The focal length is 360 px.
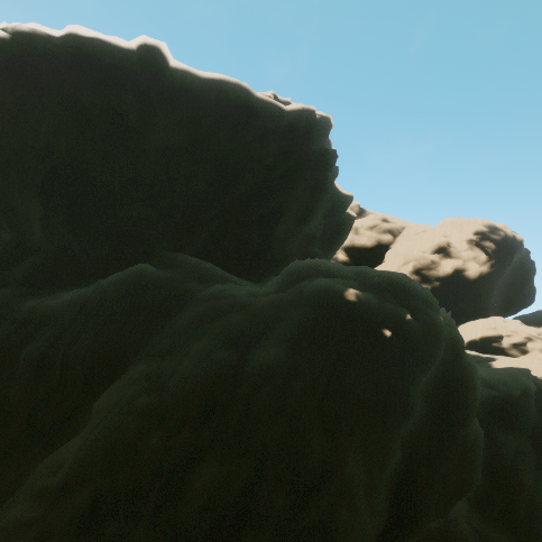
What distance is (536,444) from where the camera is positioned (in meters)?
22.8

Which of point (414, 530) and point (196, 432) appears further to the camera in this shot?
point (414, 530)

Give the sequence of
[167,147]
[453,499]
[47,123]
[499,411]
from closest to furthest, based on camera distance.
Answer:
[453,499] < [499,411] < [47,123] < [167,147]

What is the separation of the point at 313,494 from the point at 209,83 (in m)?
30.1

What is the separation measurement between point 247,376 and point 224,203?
18959 millimetres

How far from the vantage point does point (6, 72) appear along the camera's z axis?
80.4 ft

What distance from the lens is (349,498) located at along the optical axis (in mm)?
11100

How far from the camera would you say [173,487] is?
466 inches

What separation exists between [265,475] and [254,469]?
438mm

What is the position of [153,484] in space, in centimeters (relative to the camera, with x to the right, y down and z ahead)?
(-365, 662, 1194)

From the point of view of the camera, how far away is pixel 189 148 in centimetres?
2968

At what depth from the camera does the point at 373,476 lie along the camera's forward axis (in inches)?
513

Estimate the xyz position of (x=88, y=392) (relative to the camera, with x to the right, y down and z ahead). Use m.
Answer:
(-9.09, 5.98, 18.89)

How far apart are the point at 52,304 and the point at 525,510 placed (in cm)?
2896

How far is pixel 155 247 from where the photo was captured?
26.3 m

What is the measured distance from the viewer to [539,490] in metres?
20.8

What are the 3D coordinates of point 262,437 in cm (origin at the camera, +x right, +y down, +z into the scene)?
(-26, 530, 1200)

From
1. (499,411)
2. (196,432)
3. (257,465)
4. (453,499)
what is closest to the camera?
(257,465)

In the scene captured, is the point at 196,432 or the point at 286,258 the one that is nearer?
the point at 196,432

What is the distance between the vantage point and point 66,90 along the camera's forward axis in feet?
85.3

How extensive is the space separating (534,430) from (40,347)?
30393 mm

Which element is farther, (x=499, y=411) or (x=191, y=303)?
(x=499, y=411)

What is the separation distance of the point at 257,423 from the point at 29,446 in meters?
12.2
